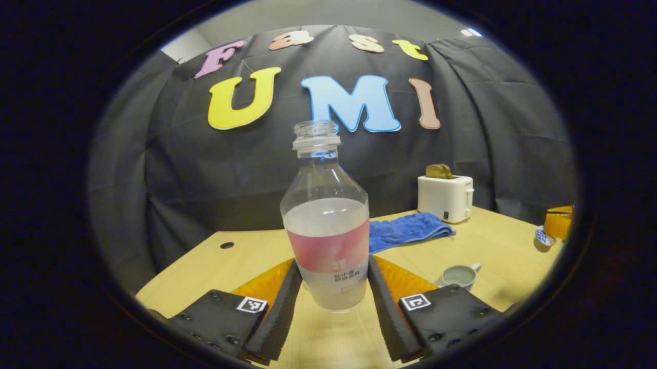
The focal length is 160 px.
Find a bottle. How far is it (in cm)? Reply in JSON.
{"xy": [325, 206], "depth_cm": 9.3}
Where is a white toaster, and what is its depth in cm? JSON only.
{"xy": [443, 193], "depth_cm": 47.2}
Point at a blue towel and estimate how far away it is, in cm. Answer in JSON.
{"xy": [416, 227], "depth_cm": 42.2}
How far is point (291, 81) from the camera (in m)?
0.534
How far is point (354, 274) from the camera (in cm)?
10.8
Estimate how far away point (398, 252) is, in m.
0.354
